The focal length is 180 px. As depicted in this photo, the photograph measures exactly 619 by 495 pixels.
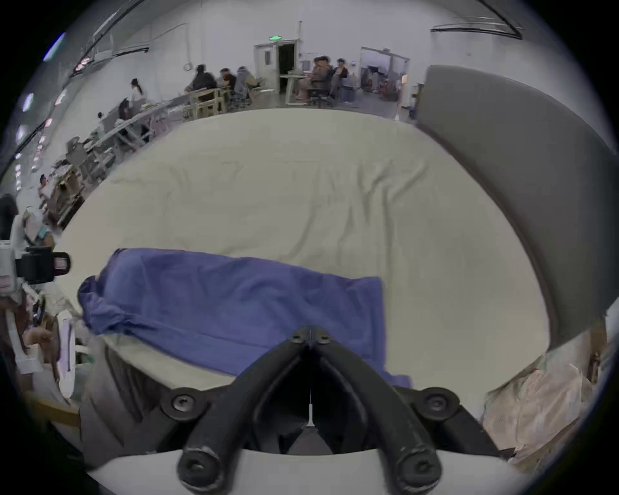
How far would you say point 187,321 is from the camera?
207mm

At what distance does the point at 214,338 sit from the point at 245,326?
4.5 centimetres

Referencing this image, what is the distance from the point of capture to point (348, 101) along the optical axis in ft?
13.51

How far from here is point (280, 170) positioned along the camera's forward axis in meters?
0.44

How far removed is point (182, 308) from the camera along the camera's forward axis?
0.22 meters

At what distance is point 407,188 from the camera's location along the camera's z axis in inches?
16.54

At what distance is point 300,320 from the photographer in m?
0.22

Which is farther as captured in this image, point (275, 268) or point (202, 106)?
point (202, 106)

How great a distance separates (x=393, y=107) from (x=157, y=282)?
713.3 cm

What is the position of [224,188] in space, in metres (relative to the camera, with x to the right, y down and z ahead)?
(-0.203, -0.142, 0.394)

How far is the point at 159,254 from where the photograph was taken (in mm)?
253

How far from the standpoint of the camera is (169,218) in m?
0.33

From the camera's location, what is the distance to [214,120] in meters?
0.92

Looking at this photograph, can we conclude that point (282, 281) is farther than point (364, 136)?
No

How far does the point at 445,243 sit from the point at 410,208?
112 millimetres

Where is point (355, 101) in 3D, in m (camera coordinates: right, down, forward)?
(1.370, -4.330, 4.202)

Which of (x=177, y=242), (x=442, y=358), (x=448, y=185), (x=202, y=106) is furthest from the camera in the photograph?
(x=202, y=106)

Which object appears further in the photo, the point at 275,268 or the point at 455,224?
the point at 455,224

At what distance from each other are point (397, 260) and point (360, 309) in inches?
4.33

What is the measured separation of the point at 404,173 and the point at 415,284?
366 mm

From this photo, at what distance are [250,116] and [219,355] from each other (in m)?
1.21

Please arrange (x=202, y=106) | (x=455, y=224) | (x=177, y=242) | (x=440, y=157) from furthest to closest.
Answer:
(x=202, y=106)
(x=440, y=157)
(x=455, y=224)
(x=177, y=242)

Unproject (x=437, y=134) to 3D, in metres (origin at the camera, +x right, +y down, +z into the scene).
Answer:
(0.734, -0.649, 0.745)
